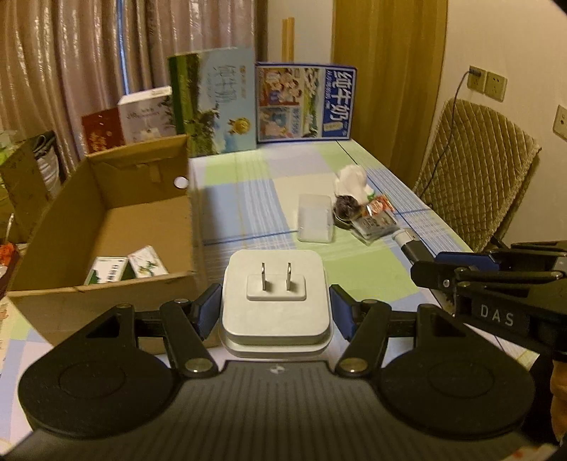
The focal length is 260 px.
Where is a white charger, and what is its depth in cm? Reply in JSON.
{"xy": [276, 304], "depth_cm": 12.7}
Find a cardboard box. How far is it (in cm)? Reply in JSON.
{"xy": [121, 204], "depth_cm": 47.5}
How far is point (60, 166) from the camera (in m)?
1.214
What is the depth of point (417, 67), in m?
0.754
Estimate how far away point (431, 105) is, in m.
0.872
